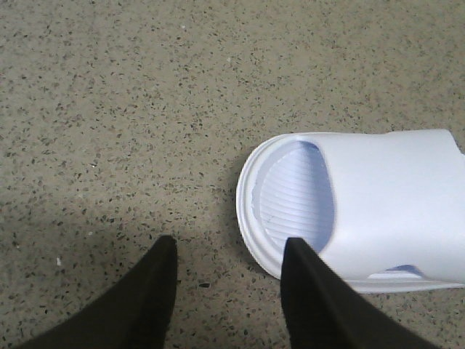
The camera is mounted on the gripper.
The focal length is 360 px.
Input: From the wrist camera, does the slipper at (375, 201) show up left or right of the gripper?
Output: right
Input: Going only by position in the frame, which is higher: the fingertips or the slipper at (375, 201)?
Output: the slipper at (375, 201)
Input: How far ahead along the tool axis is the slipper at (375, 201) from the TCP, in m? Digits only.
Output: 0.070
